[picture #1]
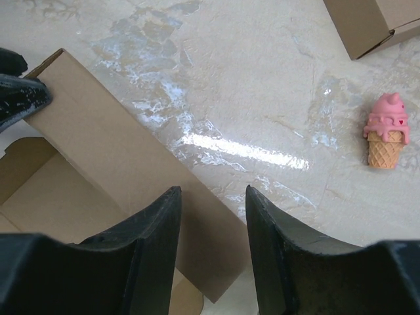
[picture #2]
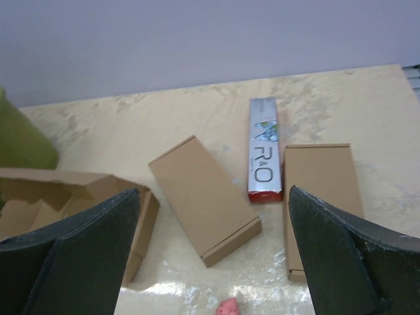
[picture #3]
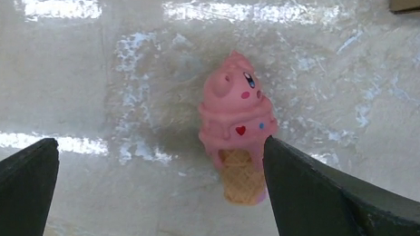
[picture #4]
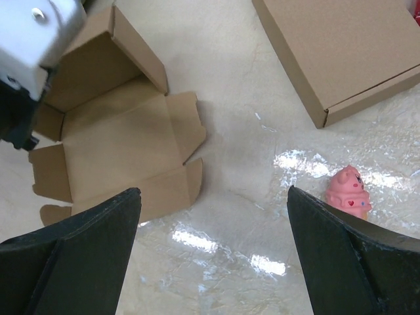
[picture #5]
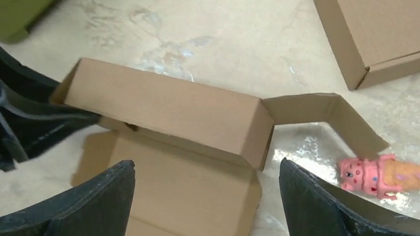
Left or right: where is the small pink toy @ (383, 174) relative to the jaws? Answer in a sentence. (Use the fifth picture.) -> To grasp the small pink toy @ (383, 174), the jaws have to slide right.
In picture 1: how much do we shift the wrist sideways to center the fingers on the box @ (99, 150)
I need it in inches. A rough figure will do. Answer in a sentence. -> The horizontal offset in the image from the tool tip to the box @ (99, 150) is 3 in to the left.
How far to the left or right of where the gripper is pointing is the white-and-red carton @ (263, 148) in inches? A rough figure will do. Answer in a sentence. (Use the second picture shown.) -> The left-right offset of the white-and-red carton @ (263, 148) with respect to the end effector is 3 in to the right.
